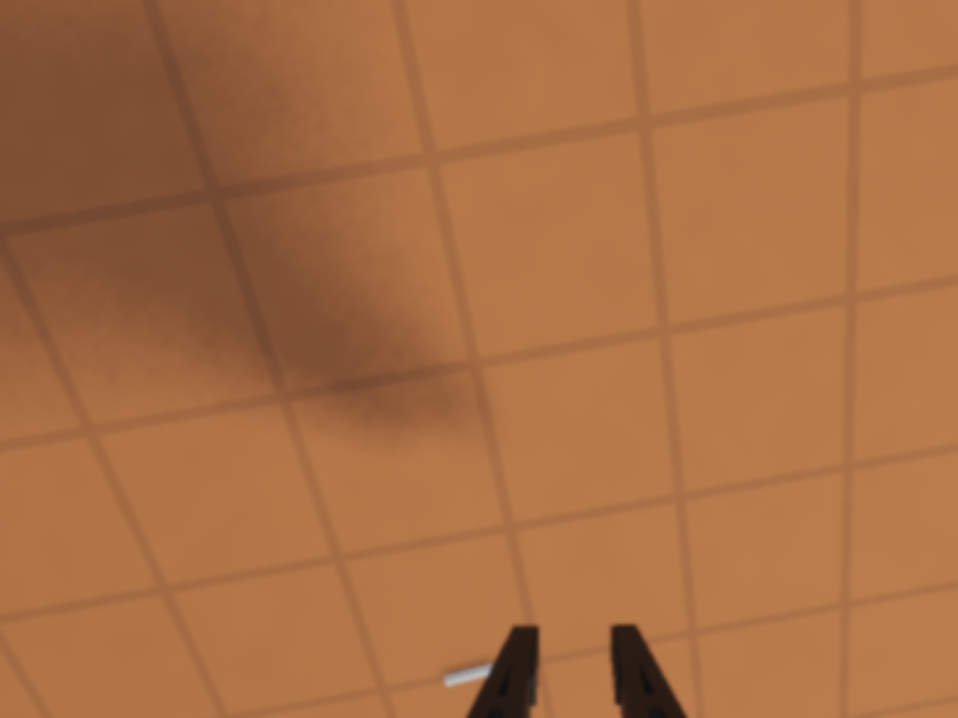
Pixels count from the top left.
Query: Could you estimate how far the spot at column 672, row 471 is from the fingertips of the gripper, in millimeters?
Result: 64
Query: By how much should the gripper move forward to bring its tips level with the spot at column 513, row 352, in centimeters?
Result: 5.1
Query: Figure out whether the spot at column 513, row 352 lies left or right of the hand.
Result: left
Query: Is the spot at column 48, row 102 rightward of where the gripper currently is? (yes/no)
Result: No
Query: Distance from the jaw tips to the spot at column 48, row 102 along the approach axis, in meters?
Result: 0.037
